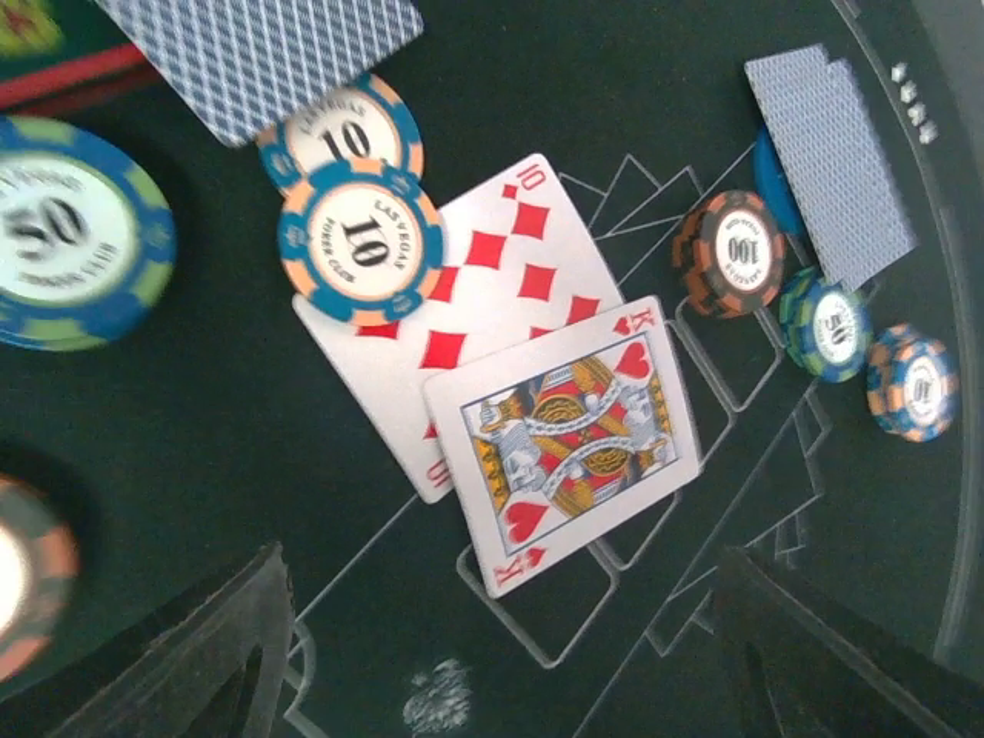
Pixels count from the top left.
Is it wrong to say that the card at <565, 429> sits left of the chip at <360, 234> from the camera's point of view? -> yes
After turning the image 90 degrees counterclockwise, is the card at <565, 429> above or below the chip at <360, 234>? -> above
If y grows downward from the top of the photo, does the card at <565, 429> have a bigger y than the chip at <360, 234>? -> yes
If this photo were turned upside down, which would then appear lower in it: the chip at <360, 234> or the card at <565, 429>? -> the chip
